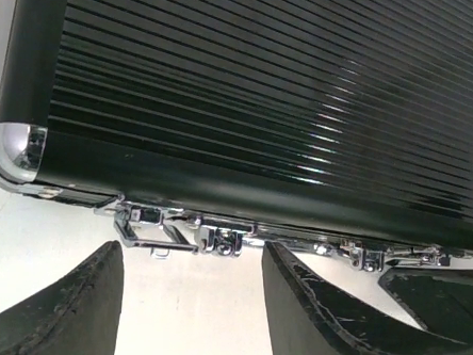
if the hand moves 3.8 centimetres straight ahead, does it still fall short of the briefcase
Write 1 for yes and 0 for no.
1
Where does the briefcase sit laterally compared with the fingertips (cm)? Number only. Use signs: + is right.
3.0
